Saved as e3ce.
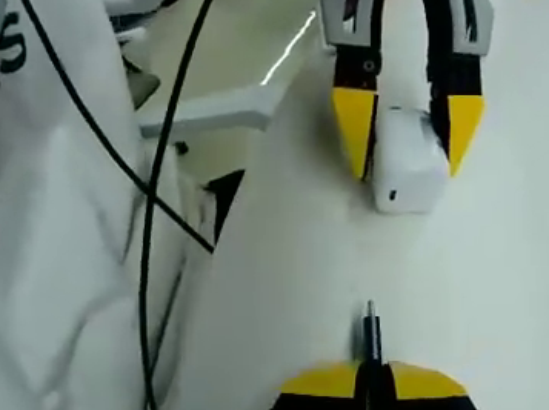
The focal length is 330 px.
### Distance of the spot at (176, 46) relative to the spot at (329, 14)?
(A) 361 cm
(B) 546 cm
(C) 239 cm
(C)

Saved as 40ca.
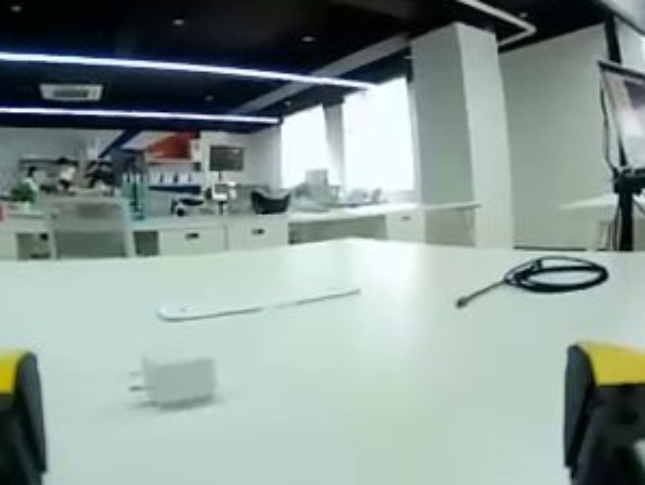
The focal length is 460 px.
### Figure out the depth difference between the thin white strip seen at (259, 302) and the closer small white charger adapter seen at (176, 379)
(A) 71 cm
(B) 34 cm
(B)

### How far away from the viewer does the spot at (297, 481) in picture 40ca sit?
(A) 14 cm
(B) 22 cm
(B)

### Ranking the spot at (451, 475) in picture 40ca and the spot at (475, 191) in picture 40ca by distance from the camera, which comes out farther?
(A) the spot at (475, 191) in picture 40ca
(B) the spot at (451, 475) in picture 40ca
(A)

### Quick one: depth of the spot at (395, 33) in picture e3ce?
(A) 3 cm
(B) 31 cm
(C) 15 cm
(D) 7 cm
(B)

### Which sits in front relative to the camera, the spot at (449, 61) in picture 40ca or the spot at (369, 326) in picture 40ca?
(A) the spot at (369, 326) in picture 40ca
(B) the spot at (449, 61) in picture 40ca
(A)

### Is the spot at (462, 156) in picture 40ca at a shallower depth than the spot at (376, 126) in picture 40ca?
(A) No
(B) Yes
(B)

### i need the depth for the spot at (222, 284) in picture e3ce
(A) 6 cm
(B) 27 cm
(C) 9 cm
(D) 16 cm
(D)

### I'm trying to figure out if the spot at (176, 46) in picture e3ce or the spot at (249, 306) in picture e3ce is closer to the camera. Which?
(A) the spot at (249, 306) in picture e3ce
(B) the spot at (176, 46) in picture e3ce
(A)

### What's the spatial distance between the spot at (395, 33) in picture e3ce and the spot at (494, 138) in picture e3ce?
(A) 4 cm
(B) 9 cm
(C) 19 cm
(C)

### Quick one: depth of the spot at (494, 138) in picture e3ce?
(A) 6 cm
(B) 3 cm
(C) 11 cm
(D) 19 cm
(D)

